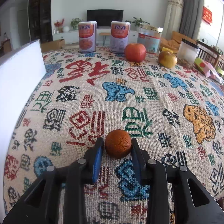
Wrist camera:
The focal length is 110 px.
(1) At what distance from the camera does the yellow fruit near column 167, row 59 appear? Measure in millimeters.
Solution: 270 mm
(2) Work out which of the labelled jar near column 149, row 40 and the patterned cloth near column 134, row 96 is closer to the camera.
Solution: The patterned cloth
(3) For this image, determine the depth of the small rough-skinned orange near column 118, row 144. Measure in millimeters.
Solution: 99 mm
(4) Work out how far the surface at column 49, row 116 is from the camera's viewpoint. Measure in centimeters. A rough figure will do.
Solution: 15 cm
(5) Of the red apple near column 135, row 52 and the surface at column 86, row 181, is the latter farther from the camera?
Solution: No
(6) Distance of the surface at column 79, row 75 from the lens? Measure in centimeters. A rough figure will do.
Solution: 23 cm
